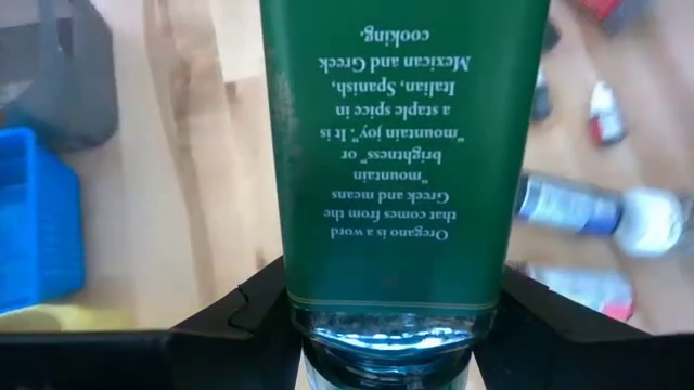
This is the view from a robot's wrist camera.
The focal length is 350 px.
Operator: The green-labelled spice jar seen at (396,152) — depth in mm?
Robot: 58 millimetres
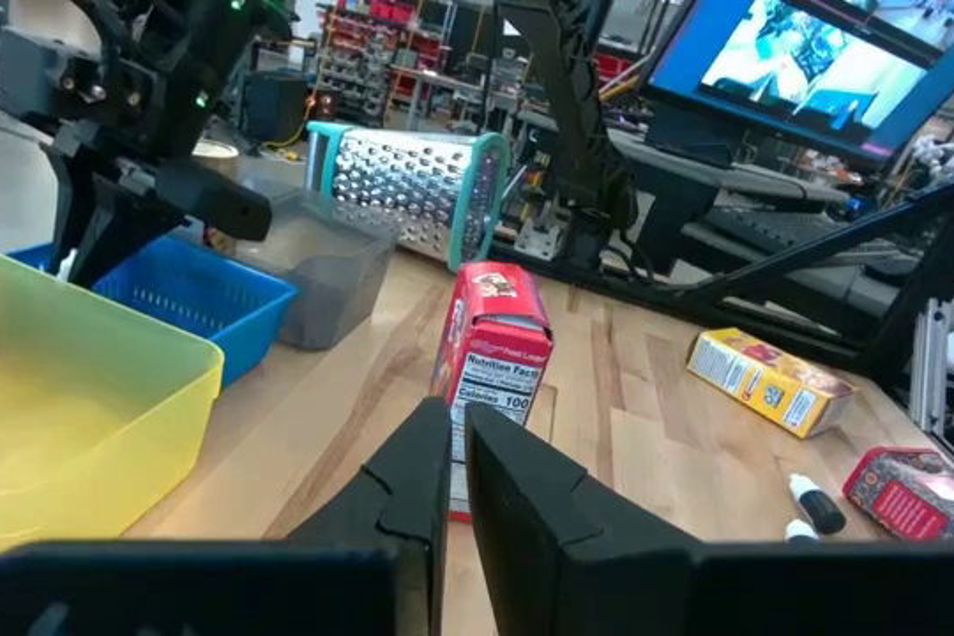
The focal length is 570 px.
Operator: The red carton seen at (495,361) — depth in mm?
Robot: 276 millimetres
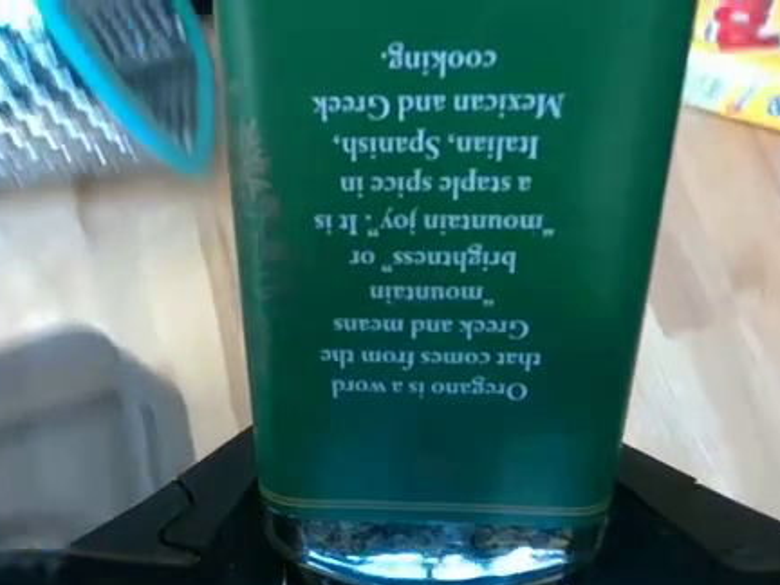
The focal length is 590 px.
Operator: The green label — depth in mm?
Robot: 59 millimetres
